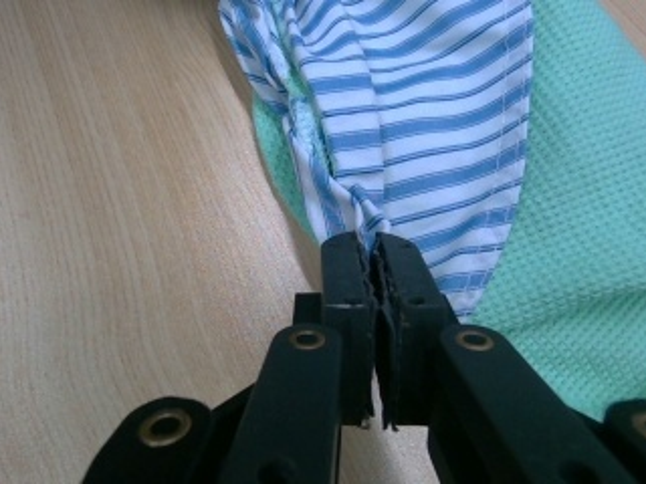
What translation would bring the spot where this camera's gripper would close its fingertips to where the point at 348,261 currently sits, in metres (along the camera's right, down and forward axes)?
(-0.005, -0.005, -0.024)

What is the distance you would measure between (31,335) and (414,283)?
0.096 m

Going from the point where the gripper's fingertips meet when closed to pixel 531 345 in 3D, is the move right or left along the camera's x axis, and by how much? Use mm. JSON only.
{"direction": "right", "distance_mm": 45}

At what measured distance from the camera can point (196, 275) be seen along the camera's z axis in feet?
0.392

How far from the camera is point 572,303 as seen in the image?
0.121 meters

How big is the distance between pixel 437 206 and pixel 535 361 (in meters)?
0.048

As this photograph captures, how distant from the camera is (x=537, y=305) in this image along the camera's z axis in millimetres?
114

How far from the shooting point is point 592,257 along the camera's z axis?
0.405ft

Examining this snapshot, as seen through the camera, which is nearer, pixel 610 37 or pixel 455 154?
pixel 455 154

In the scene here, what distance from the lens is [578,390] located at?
0.119 metres

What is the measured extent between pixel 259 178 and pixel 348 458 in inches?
3.16

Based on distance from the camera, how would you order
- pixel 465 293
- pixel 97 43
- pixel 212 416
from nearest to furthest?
pixel 212 416
pixel 465 293
pixel 97 43

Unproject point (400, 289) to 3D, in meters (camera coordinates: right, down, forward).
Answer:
(0.014, 0.009, 0.079)

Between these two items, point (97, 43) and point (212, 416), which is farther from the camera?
point (97, 43)

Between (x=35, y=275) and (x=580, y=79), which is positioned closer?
(x=35, y=275)

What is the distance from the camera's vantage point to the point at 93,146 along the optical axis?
0.131 m

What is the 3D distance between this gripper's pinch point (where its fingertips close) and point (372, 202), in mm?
19

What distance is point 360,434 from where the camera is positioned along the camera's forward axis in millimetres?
109

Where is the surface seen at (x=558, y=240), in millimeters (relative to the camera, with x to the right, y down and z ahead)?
(68, 0, 125)

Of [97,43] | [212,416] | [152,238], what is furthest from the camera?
[97,43]

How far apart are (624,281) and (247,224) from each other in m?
0.107

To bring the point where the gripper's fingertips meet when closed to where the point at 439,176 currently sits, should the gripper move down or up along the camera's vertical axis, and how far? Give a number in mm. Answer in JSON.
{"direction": "up", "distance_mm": 26}

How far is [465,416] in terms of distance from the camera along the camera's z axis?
0.060 meters

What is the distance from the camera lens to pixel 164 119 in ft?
0.446

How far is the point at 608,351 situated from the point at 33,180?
0.170 m

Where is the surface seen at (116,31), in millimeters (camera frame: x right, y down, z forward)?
(-69, -71, 147)

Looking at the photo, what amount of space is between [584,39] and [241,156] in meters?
0.120
